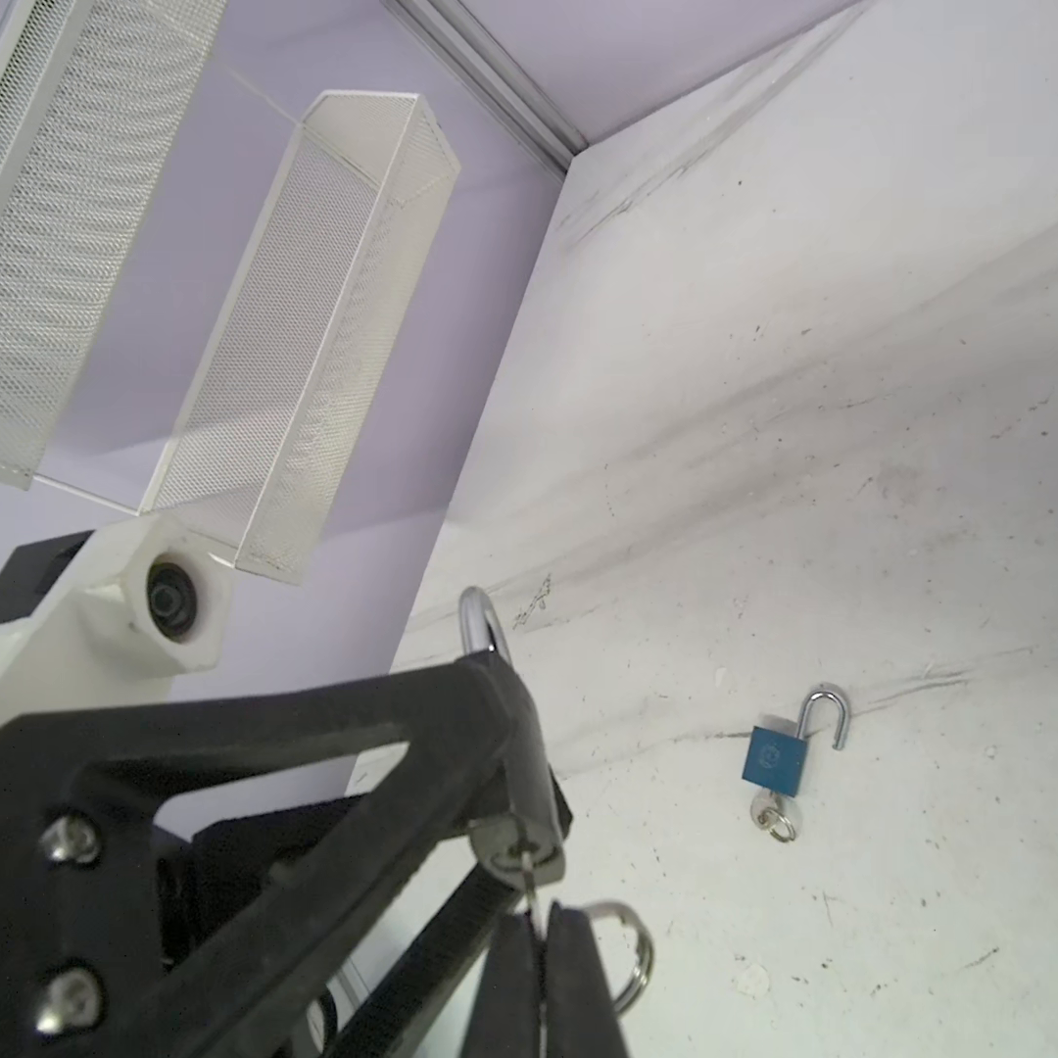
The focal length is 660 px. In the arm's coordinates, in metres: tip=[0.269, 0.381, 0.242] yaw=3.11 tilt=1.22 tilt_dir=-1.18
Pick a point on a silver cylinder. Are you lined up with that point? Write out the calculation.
Silver cylinder: at (516, 841)
Spot straight below the gripper: (1031, 978)
Gap right in the picture: about -0.003 m
Gap up in the picture: about 0.014 m
Picture right, in the arm's axes = (cos(yaw), sin(yaw)) = (cos(3.11), sin(3.11)) = (-1.000, 0.032)
Picture up, in the arm's axes = (-sin(yaw), cos(yaw)) = (-0.032, -1.000)
Move = gap right * picture right + gap up * picture up = -0.003 * (-1.000, 0.032) + 0.014 * (-0.032, -1.000) = (0.003, -0.014) m
New position = tip + move = (0.269, 0.381) + (0.003, -0.014) = (0.272, 0.367) m
Length of the move = sqrt(0.003^2 + (-0.014)^2) = 0.014 m
Lined up (within 0.02 m)? 0.014 < 0.02, so yes
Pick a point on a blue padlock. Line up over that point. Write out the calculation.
Blue padlock: at (776, 757)
Spot straight below the gripper: (1031, 978)
Gap right in the picture: about -0.069 m
Gap up in the picture: about 0.084 m
Picture right, in the arm's axes = (cos(yaw), sin(yaw)) = (cos(3.11), sin(3.11)) = (-1.000, 0.032)
Picture up, in the arm's axes = (-sin(yaw), cos(yaw)) = (-0.032, -1.000)
Move = gap right * picture right + gap up * picture up = -0.069 * (-1.000, 0.032) + 0.084 * (-0.032, -1.000) = (0.066, -0.086) m
New position = tip + move = (0.269, 0.381) + (0.066, -0.086) = (0.335, 0.295) m
Length of the move = sqrt(0.066^2 + (-0.086)^2) = 0.108 m
Lined up to begin with (within 0.02 m)? 0.108 >= 0.02, so no
